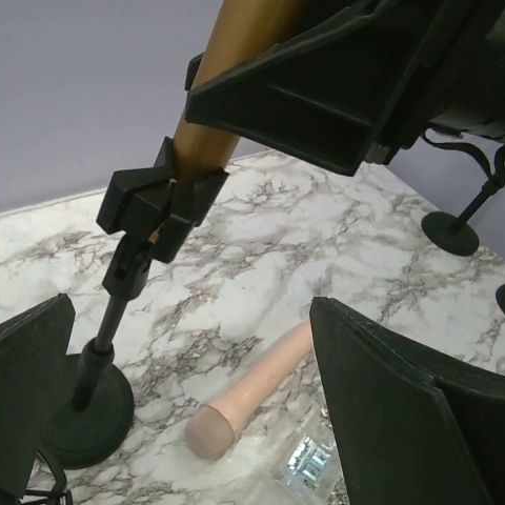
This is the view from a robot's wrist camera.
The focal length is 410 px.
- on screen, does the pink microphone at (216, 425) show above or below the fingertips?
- below
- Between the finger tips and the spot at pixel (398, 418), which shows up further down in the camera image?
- the spot at pixel (398, 418)
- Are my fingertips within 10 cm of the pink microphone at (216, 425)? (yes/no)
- no
